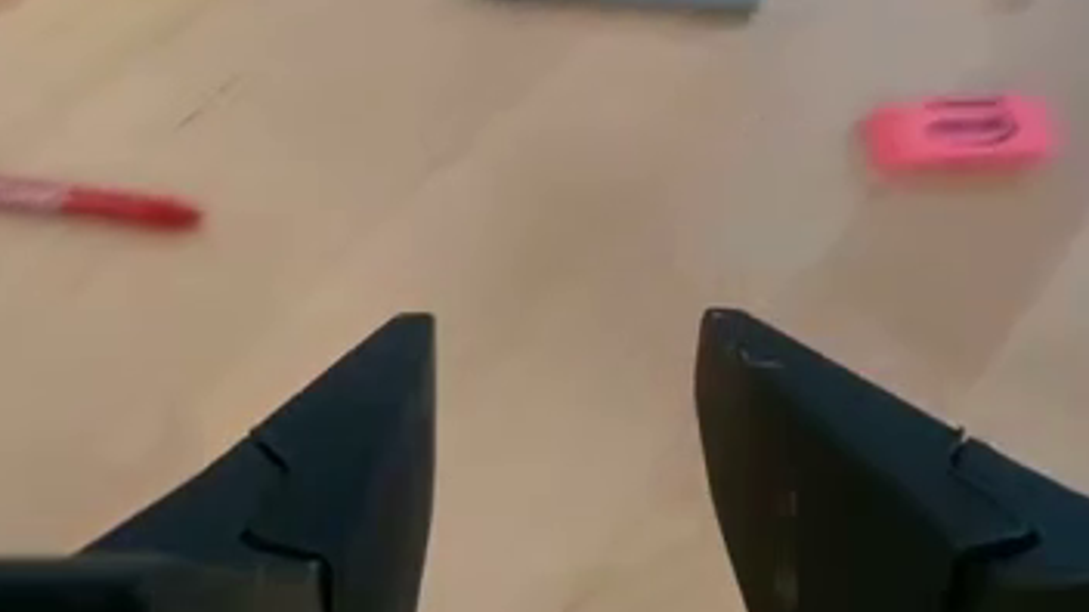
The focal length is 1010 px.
Q1. What's your best estimate of how long the pink eraser at pixel (x=954, y=131) is?
A) 5.4 centimeters
B) 2.5 centimeters
A1. A

Q2. What's the camera depth reading for the pink eraser at pixel (x=954, y=131)?
A) 16.9 centimeters
B) 28.8 centimeters
A2. B

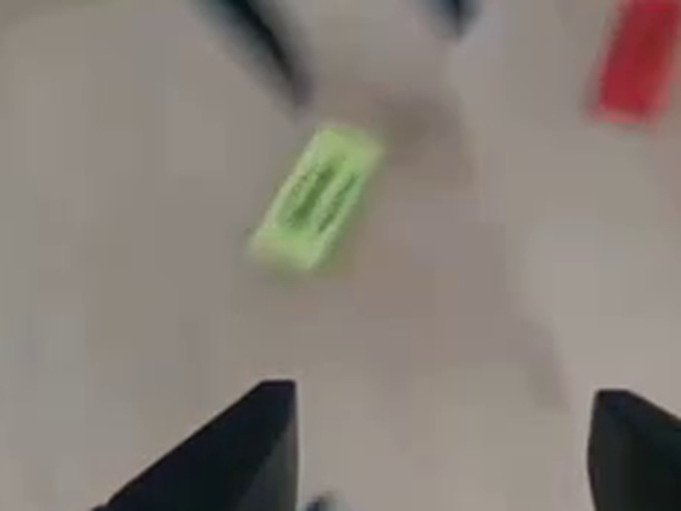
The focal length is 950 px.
Q3. What's your best estimate of how long the yellow eraser at pixel (x=314, y=194) is?
A) 7.6 centimeters
B) 5.0 centimeters
C) 11.6 centimeters
A3. B

Q4. What's the camera depth reading for the yellow eraser at pixel (x=314, y=194)?
A) 28.8 centimeters
B) 17.2 centimeters
A4. A

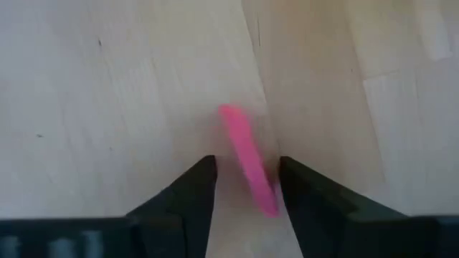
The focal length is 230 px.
Q5. What's the camera depth reading for the pink eraser at pixel (x=240, y=143)?
A) 9.7 centimeters
B) 5.1 centimeters
C) 18.5 centimeters
A5. A

